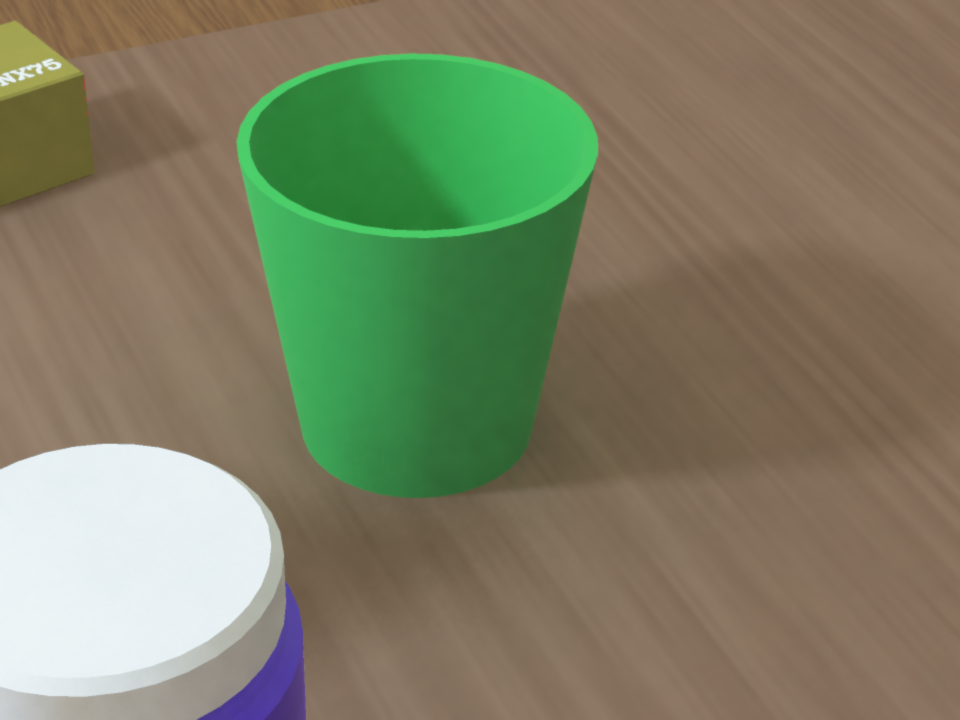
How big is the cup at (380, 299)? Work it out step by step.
True size ≈ 11.3 cm
Opposite edges: (338, 478), (439, 54)
Size in pixels = √((439 − 338)² + (478 − 54)²) = 436 px
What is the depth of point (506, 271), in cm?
49.8
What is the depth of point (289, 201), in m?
0.494
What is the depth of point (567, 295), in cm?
62.1
